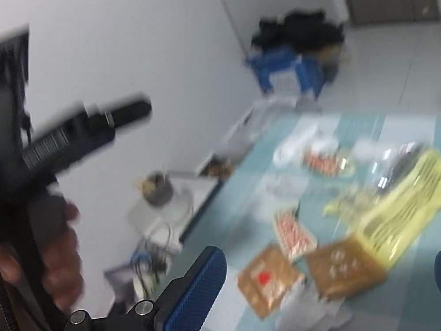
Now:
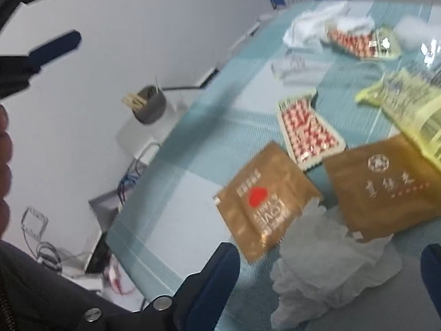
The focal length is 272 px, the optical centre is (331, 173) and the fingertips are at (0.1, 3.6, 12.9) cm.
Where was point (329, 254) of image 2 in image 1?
[308, 310]
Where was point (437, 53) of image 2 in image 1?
[378, 171]
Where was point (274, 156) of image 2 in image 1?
[273, 251]
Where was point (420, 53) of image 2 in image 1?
[368, 171]
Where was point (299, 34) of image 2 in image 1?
[284, 156]
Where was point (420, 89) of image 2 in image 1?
[365, 201]
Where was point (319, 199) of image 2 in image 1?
[302, 279]
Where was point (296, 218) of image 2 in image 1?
[288, 291]
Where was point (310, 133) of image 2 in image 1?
[295, 235]
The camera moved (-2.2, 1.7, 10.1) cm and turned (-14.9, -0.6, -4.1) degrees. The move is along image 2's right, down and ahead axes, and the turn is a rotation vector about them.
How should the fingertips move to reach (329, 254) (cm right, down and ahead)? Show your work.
Same point in image 1: (308, 310)
Lens distortion: too large to triangulate
Depth by eye ~ 11.8 cm
Right of the camera = (x - centre x) * depth / focal length = (329 - 331) * 11.8 / 272 = -0.1 cm
Down from the camera = (y - centre y) * depth / focal length = (254 - 173) * 11.8 / 272 = 3.5 cm
From the fingertips = (right, down, depth) - fingertips = (-0.1, 3.5, 11.8) - (0.1, 3.6, 12.9) = (-0.2, -0.1, -1.1) cm
Is that point where the fingertips would close? yes
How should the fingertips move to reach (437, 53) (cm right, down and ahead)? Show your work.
Same point in image 1: (378, 171)
Lens distortion: too large to triangulate
Depth by eye ~ 19.1 cm
Right of the camera ~ 8.5 cm
Down from the camera ~ -9.7 cm
From the fingertips = (right, down, depth) - fingertips = (8.5, -9.7, 19.1) - (0.1, 3.6, 12.9) = (8.4, -13.3, 6.2) cm
Is that point where the fingertips would close? no
